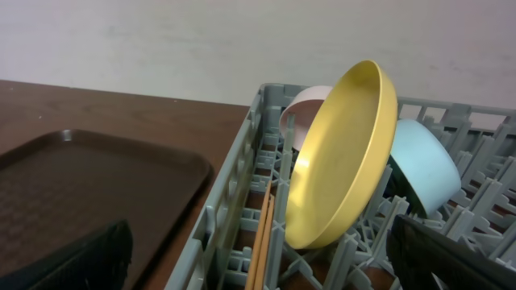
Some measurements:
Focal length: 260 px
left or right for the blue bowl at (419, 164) right
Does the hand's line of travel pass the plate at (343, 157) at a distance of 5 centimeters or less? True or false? False
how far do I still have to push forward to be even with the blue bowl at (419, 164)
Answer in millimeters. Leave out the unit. 161
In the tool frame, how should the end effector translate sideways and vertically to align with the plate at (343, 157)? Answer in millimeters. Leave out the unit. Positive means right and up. 90, -55
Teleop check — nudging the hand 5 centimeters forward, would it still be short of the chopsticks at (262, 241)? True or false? True
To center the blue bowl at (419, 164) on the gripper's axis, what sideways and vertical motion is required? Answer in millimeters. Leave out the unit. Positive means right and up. 166, -58
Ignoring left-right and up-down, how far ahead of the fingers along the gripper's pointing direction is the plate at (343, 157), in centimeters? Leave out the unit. 17.1
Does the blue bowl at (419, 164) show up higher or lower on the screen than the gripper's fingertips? Higher
